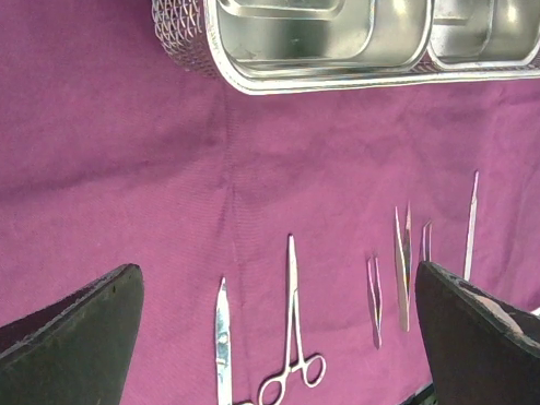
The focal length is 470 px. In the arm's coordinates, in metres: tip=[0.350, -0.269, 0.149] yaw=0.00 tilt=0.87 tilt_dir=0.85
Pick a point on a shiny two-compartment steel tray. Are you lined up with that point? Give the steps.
Shiny two-compartment steel tray: pixel (286, 20)
Spot straight below the gripper: (123, 195)
Error right in the picture ≈ 0.103 m
Error up in the picture ≈ 0.093 m
Picture right, in the arm's axes = (cos(yaw), sin(yaw)) = (cos(0.00), sin(0.00)) = (1.000, 0.000)
Picture up, in the arm's axes = (-sin(yaw), cos(yaw)) = (0.000, 1.000)
Move = error right × picture right + error up × picture up = 0.103 × (1.000, 0.000) + 0.093 × (0.000, 1.000) = (0.103, 0.093) m
Goal = tip + move = (0.350, -0.269) + (0.103, 0.093) = (0.453, -0.176) m
Length of the move = √(0.103² + 0.093²) = 0.139 m
Lined up (within 0.02 m)? 0.139 ≥ 0.02, so no
